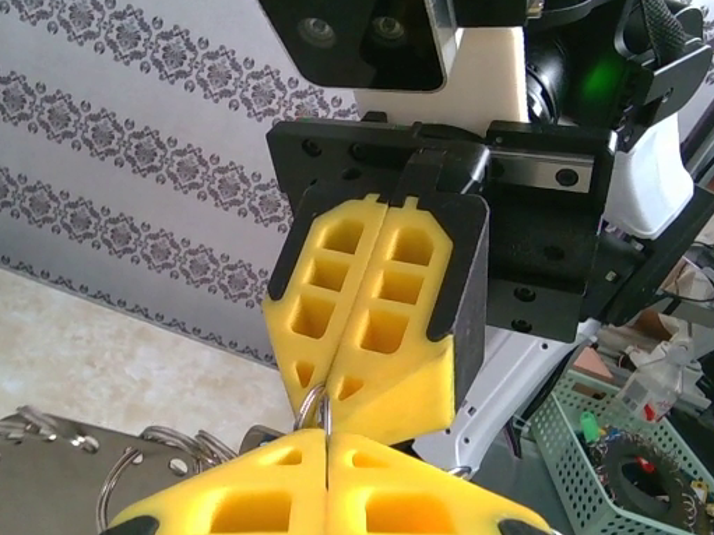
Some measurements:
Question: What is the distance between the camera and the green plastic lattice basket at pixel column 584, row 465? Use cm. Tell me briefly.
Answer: The green plastic lattice basket at pixel column 584, row 465 sits about 77.1 cm away.

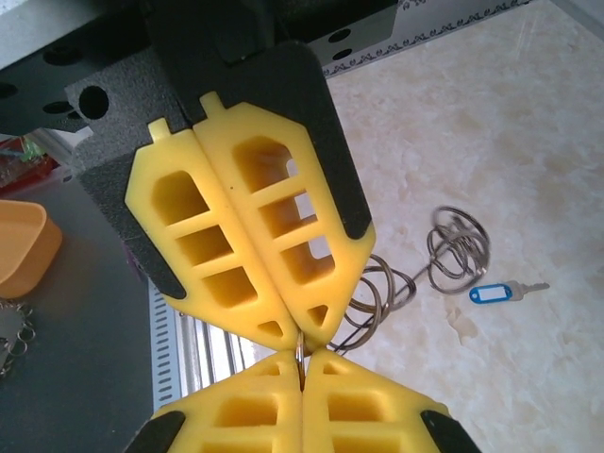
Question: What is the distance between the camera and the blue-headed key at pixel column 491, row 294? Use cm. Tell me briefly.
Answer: The blue-headed key at pixel column 491, row 294 sits about 45.5 cm away.

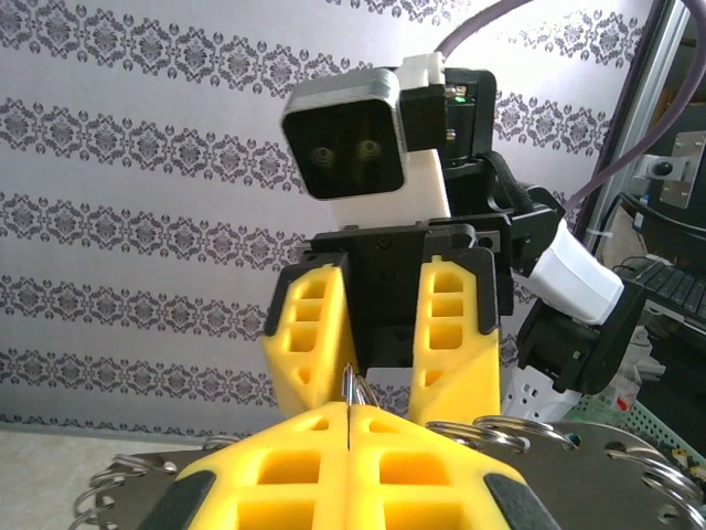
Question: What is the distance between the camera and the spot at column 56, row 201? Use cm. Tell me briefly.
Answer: The spot at column 56, row 201 sits about 65.2 cm away.

